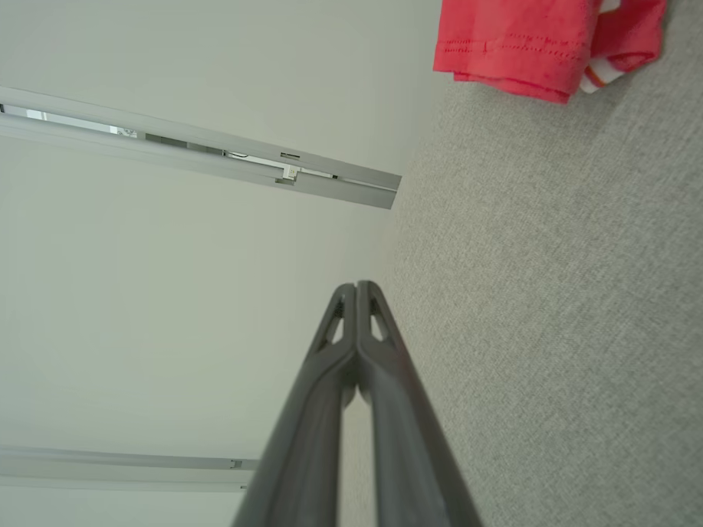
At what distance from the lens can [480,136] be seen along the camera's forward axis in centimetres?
26.3

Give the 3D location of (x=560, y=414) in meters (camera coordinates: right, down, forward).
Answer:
(0.093, 0.067, 0.169)

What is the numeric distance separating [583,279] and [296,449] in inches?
6.13

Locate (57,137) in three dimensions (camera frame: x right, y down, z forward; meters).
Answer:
(-0.483, -0.208, 0.602)

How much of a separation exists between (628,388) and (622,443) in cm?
2.1

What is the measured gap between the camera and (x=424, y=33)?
0.611m

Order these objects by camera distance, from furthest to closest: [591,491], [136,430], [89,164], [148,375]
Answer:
[136,430] > [148,375] > [89,164] > [591,491]

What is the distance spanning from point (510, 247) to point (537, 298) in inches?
1.45

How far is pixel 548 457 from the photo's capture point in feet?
0.563

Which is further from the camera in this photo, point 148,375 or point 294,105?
point 148,375

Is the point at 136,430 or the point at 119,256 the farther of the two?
the point at 136,430

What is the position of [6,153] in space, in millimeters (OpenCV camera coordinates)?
(-587, -188, 615)

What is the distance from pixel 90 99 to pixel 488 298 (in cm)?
68.6

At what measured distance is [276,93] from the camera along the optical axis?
0.636 meters

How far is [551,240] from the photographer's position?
0.187m

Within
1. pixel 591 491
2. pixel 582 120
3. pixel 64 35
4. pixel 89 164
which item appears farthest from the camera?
pixel 89 164

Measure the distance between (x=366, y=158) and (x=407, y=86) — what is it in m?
0.142

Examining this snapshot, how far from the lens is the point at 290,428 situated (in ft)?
0.211

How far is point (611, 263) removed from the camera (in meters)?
0.156

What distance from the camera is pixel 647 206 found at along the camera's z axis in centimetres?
14.5

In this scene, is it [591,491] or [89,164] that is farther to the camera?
[89,164]

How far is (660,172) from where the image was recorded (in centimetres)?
14.1

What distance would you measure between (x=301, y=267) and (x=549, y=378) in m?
0.690
